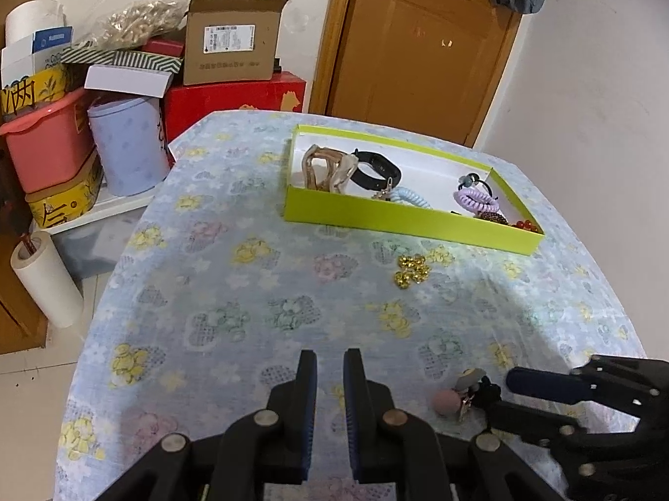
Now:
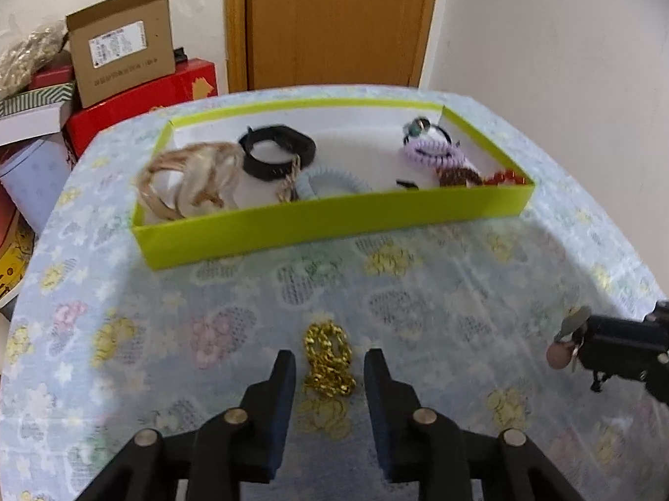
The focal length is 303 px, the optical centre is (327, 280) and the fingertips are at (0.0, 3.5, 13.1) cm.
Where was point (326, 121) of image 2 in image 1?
[407, 160]
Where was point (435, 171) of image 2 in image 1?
[477, 212]
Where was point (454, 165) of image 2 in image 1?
[491, 211]
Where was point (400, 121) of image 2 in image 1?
[458, 173]
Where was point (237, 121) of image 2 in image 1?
[346, 141]
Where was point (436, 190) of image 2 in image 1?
[477, 220]
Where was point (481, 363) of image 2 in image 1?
[488, 325]
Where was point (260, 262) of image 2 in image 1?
[362, 235]
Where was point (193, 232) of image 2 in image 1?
[329, 202]
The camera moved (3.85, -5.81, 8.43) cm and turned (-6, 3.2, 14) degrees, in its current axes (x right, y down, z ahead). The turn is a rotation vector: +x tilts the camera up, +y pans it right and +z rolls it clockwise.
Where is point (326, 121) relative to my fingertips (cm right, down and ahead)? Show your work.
Same point in image 1: (407, 160)
Lens distortion: too large to triangulate
Estimated depth ≈ 26.1 cm
Right of the camera ≈ -0.1 cm
Down from the camera ≈ -15.1 cm
From the fingertips = (right, down, depth) - fingertips = (-0.1, -15.1, 26.1) - (0.0, 3.5, 13.1) = (-0.1, -18.6, 13.0) cm
Is that point where the fingertips would close? no
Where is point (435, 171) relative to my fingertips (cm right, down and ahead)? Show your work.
Same point in image 1: (477, 212)
Lens distortion: too large to triangulate
Estimated depth ≈ 23.5 cm
Right of the camera ≈ 9.2 cm
Down from the camera ≈ -9.3 cm
From the fingertips = (right, down, depth) - fingertips = (9.2, -9.3, 23.5) - (0.0, 3.5, 13.1) = (9.2, -12.8, 10.4) cm
Is that point where the fingertips would close? no
